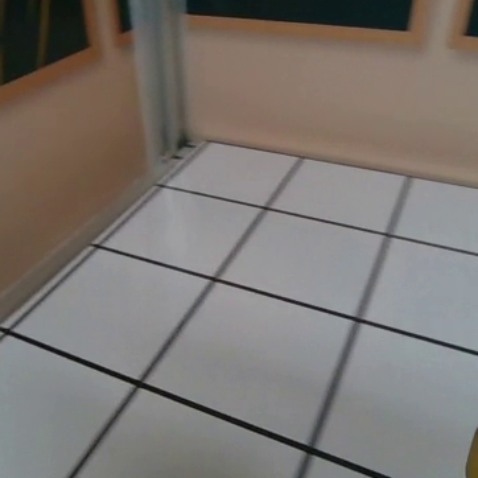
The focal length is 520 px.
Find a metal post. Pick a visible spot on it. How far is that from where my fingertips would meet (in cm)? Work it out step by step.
Where the fingertips would meet: pixel (210, 447), depth ≈ 9.4 cm
Metal post: pixel (156, 44), depth ≈ 52.5 cm
Ahead = object depth − fingertip depth = 52.5 − 9.4 = 43.1 cm
Right of the fingertips ≈ -4.7 cm
Down from the fingertips ≈ -24.9 cm
Distance = √(ahead² + right² + down²) = √(43.1² + (-4.7)² + (-24.9)²) = 50.0 cm
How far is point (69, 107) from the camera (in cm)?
45.4
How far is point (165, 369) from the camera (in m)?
0.303
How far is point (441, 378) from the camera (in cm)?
28.8
